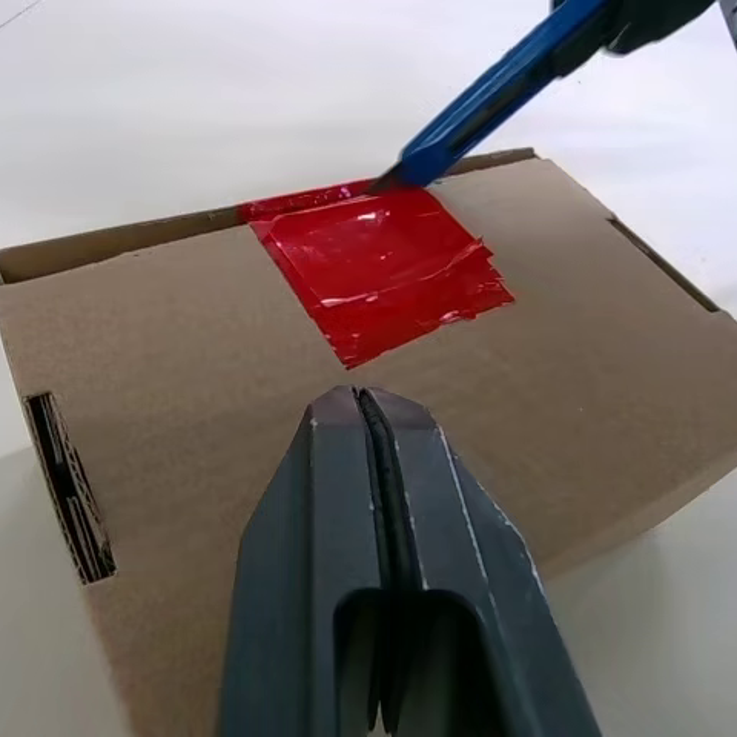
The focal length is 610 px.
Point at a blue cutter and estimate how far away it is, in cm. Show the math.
Pixel: (570, 34)
Edges: (476, 79), (509, 116)
Apparent size = √((509 - 476)² + (116 - 79)²) = 50 px
Actual size ≈ 1.3 cm
Distance from the camera = focal length · actual size / apparent size = 610 · 1.3 / 50 = 15.9 cm
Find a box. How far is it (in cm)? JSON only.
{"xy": [601, 398], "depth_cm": 12.2}
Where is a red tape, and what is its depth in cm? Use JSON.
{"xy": [383, 269], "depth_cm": 13.7}
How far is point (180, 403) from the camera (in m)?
0.107
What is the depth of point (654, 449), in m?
0.116
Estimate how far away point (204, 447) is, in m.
0.102
